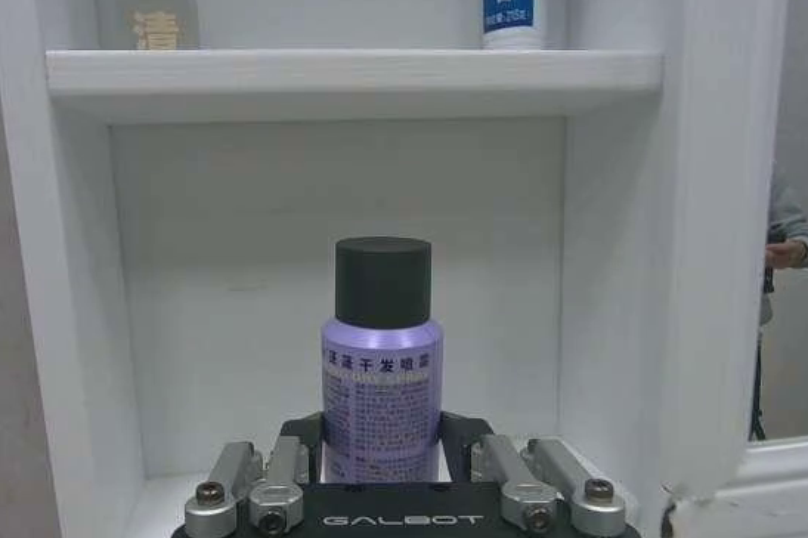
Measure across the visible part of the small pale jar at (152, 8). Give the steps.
Real span ≈ 3.4 cm
Edge pixels: (117, 8), (195, 8)
Span in the image = 195 − 117 = 78 px
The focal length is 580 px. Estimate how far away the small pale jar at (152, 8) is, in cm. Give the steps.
Distance from the camera = focal length × real span / span in the image = 580 × 3.4 / 78 = 25.3 cm
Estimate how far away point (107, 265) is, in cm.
29.0
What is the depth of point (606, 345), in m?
0.32
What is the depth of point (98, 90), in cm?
22.5
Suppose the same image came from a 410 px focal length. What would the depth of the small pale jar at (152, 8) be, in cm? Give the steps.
Distance from the camera = focal length × real span / span in the image = 410 × 3.4 / 78 = 17.9 cm
